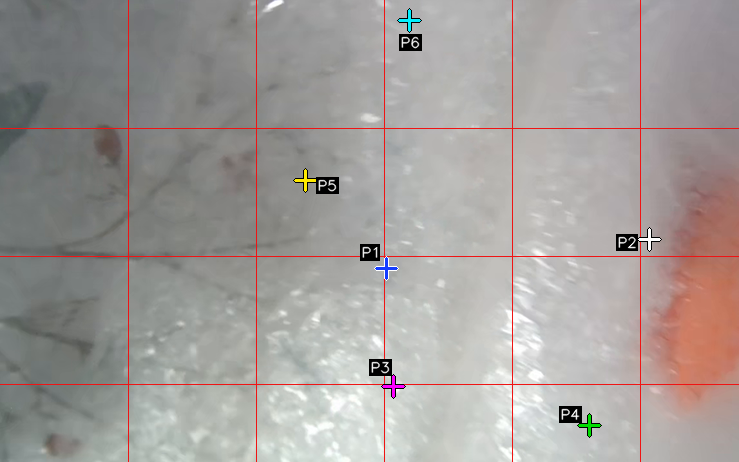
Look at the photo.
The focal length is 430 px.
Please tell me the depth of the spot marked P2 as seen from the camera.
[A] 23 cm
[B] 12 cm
[A]
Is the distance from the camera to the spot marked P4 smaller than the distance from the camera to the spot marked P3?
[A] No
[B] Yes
[A]
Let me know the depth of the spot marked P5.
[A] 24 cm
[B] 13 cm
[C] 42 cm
[B]
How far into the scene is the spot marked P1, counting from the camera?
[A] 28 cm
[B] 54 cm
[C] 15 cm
[C]
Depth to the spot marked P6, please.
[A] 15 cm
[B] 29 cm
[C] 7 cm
[A]
